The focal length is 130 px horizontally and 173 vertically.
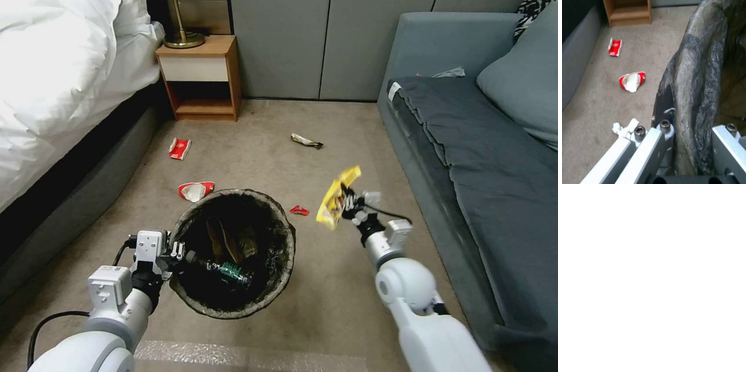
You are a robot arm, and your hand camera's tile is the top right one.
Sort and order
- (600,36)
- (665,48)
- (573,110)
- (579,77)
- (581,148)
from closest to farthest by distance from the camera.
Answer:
(581,148)
(573,110)
(579,77)
(665,48)
(600,36)

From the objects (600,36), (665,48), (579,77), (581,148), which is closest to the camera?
(581,148)

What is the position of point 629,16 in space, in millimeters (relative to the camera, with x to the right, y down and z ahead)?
(-220, -515, 1145)

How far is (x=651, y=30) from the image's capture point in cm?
109.9

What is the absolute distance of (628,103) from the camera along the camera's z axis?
691 millimetres

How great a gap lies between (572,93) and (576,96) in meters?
0.031

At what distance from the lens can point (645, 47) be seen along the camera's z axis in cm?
96.4

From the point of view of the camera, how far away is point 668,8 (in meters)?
1.337

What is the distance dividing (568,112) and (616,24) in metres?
0.752

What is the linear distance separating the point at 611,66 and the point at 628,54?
0.148 m

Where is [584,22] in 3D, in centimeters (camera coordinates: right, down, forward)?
(-47.3, -35.4, 86.9)

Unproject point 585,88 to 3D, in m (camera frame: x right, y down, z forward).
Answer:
(-0.417, -0.015, 0.778)

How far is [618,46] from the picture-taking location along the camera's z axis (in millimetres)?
960

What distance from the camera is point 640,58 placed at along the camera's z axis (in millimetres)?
897

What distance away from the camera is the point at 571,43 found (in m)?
0.735

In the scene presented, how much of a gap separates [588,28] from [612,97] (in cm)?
48.6

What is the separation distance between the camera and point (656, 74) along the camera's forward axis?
79.4 centimetres

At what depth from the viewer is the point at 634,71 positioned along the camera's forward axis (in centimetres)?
82.7

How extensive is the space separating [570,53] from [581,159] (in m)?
0.455

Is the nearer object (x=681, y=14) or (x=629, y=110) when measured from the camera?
(x=629, y=110)

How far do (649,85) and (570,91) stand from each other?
1.495 feet

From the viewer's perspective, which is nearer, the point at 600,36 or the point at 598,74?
the point at 598,74

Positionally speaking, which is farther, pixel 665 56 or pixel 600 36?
pixel 600 36
